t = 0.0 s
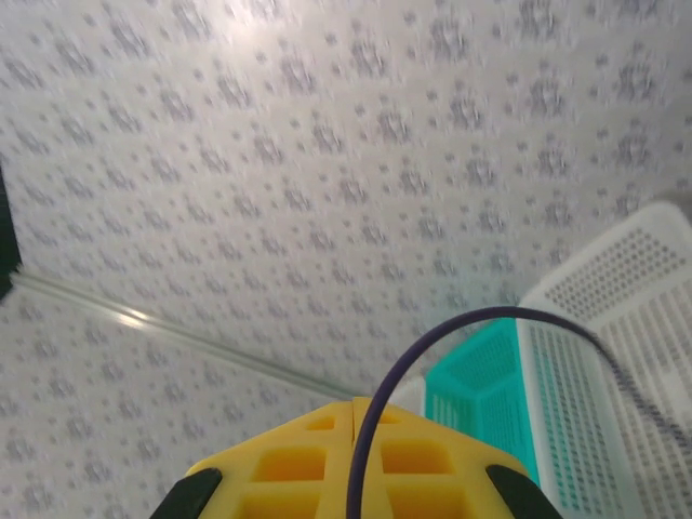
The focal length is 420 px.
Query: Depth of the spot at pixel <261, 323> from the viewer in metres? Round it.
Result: 0.88
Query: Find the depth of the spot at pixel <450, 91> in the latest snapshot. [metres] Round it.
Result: 0.48
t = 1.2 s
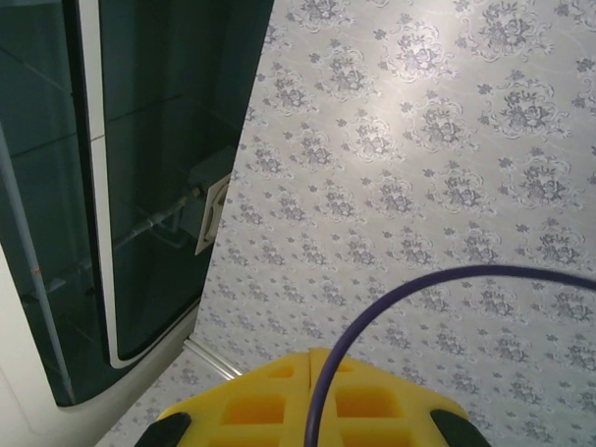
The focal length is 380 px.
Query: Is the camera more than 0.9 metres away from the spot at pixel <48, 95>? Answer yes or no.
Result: Yes
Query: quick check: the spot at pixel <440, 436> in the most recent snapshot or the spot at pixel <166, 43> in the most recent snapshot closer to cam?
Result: spot at pixel <440, 436> in the most recent snapshot
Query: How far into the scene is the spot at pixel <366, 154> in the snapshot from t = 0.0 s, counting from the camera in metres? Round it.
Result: 0.55
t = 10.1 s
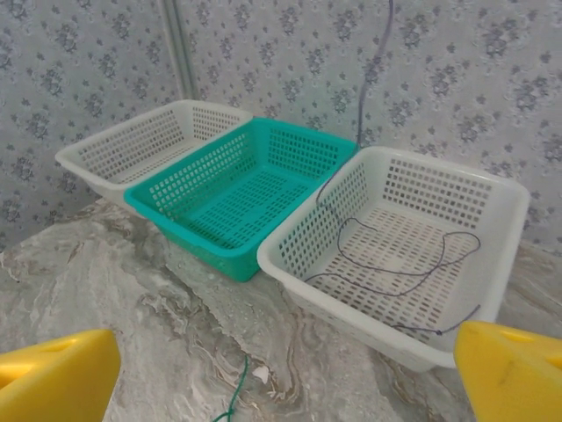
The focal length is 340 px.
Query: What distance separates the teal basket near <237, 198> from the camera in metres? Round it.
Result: 0.69
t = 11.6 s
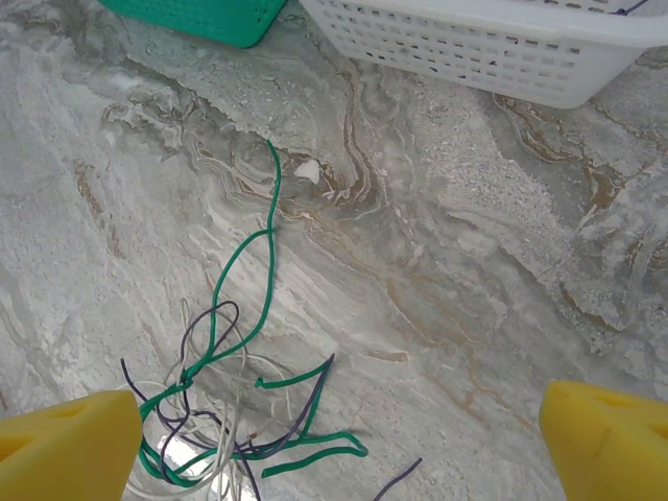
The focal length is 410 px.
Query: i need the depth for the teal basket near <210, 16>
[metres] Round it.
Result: 0.32
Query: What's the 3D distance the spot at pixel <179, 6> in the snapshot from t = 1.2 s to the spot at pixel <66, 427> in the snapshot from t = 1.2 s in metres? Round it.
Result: 3.48
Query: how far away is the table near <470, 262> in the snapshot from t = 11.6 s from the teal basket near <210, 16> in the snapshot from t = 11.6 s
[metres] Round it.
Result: 0.27
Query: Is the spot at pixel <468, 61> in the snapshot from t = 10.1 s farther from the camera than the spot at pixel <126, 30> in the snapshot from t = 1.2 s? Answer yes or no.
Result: No
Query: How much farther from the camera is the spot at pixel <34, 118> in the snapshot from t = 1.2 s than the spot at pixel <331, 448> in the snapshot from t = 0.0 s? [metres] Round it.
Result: 2.05
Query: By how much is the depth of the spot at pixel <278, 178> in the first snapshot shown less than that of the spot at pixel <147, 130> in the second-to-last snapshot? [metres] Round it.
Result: 0.21
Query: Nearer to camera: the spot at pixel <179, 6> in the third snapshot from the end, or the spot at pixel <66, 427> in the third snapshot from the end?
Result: spot at pixel <179, 6> in the third snapshot from the end
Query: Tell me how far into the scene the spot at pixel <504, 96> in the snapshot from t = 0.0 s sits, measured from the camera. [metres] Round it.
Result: 0.47
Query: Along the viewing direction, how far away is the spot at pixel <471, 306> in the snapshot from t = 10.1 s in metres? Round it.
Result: 0.39
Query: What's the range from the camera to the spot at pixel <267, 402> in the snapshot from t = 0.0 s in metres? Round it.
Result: 0.95
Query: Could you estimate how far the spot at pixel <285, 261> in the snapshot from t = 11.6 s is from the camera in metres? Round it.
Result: 0.29
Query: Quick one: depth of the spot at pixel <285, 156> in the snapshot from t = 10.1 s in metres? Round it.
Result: 0.73
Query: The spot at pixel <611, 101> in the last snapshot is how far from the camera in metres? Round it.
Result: 0.27
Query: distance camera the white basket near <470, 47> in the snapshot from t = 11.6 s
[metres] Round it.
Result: 0.24
